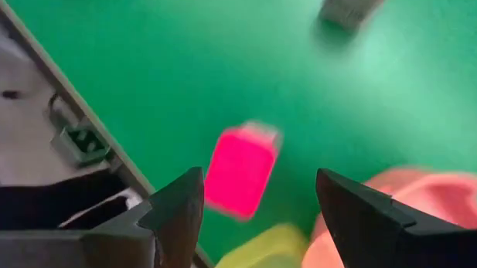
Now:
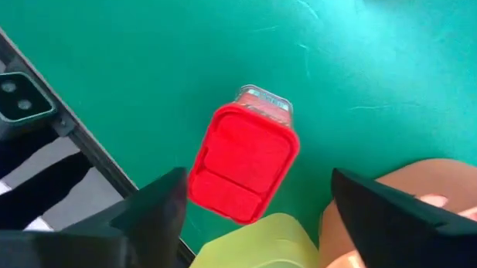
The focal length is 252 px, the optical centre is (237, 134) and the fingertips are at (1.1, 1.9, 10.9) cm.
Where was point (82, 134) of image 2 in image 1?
[127, 168]
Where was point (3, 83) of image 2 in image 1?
[79, 135]
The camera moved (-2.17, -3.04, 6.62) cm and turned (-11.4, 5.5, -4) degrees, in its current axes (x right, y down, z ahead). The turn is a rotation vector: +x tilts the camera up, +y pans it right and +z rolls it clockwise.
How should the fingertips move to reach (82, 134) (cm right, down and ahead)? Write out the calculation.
In image 1: (127, 168)
Lens distortion: small
Without the rotation = (127, 168) rotated by (11.4, -5.5, 4) degrees = (97, 109)
Shift in y = 109 - 134 = -25 px
Pixels from centre = 109 - 134 = -25 px
Depth = (focal length × move down - pixels from centre × move ahead) / shift = (252 × (-3.04) - (-25) × 6.62) / (-25) = (-766.08 - (-165.5)) / (-25) = -600.58 / (-25) = 24.0 cm
Right of the camera ≈ -15.0 cm
Down from the camera ≈ -0.1 cm
Offset = (right, down, depth) - fingertips = (-15.0, -0.1, 24.0) - (1.1, 1.9, 10.9) = (-16.1, -2.0, 13.1) cm
Between the fingers? no
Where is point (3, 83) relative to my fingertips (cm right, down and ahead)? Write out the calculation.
In image 1: (79, 135)
Lens distortion: small
Without the rotation = (79, 135) rotated by (11.4, -5.5, 4) degrees = (41, 69)
Shift in x = 41 - 3 = 38 px
Pixels from centre = 41 - 237 = -196 px
Depth = (focal length × move right - pixels from centre × move ahead) / shift = (252 × (-2.17) - (-196) × 6.62) / 38 = (-546.84 - (-1297.52)) / 38 = 750.68 / 38 = 19.8 cm
Right of the camera ≈ -18.7 cm
Down from the camera ≈ -4.1 cm
Offset = (right, down, depth) - fingertips = (-18.7, -4.1, 19.8) - (1.1, 1.9, 10.9) = (-19.8, -6.0, 8.9) cm
Between the fingers? no
